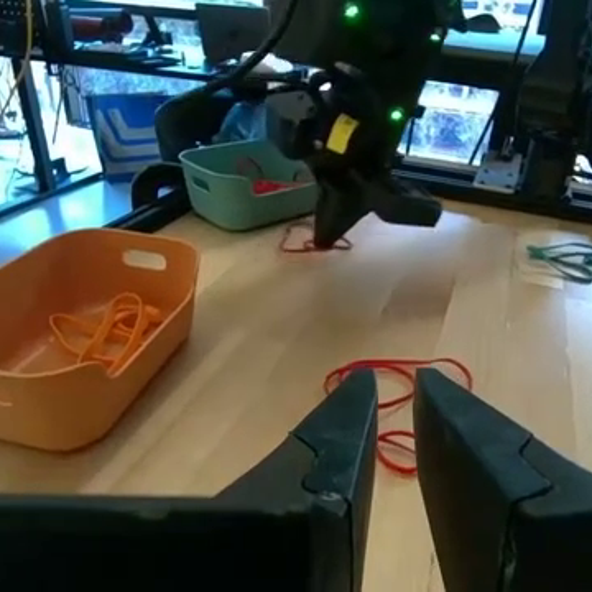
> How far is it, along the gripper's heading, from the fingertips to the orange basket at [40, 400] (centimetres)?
11.4
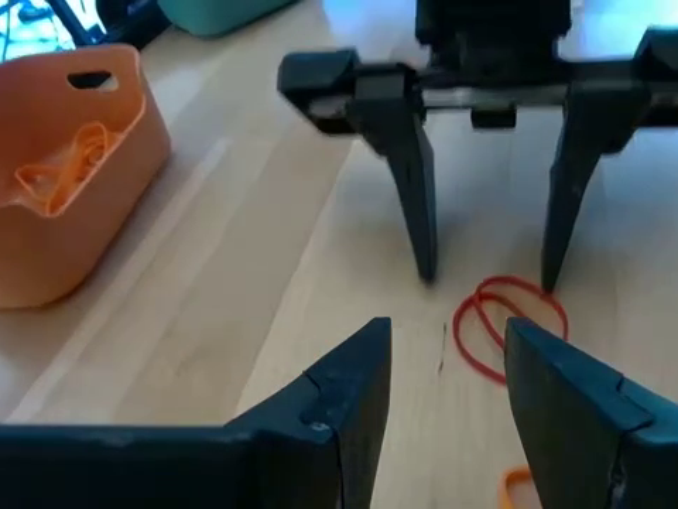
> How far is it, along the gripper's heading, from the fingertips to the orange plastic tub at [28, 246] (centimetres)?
8.2
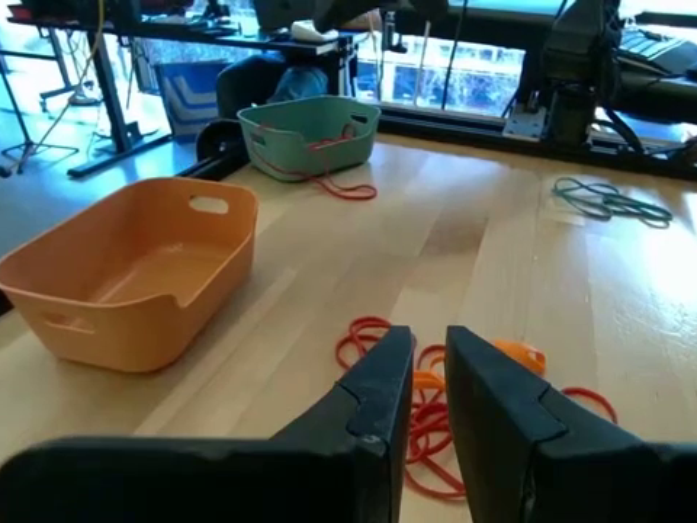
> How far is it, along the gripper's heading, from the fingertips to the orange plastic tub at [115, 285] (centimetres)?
21.0
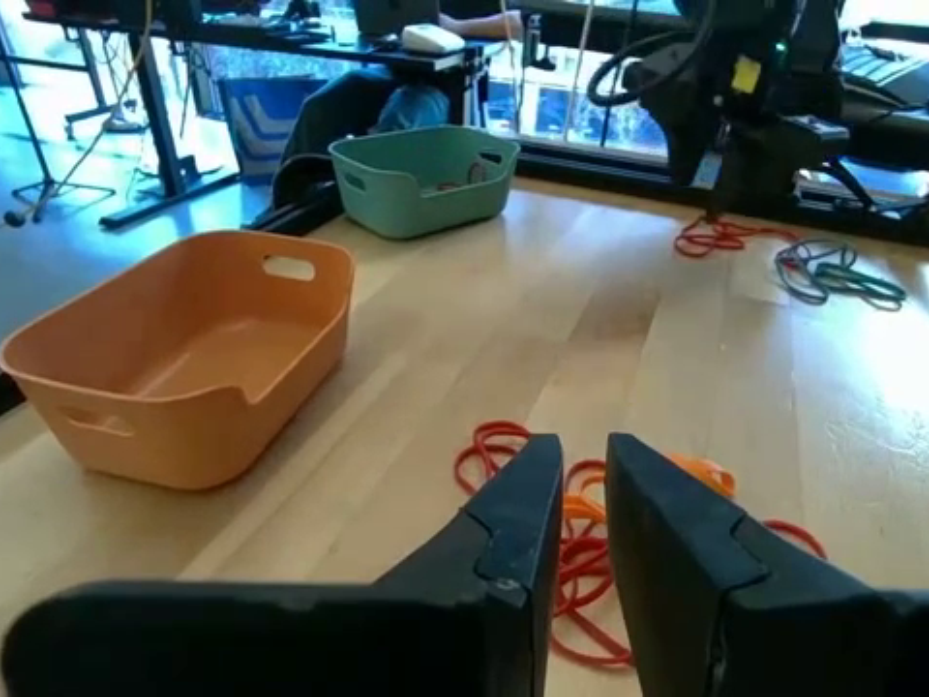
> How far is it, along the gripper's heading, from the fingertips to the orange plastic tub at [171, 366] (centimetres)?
21.7
